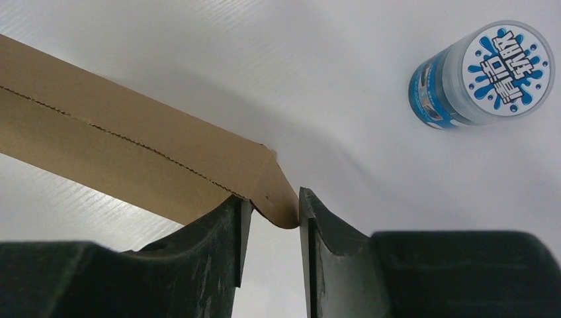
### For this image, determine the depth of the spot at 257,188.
4.9 in

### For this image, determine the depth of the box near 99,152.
7.0 in

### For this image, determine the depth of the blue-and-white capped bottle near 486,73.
7.0 in

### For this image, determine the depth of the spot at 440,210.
9.9 in

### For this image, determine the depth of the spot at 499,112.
7.0 in

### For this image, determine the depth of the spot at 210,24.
9.4 in

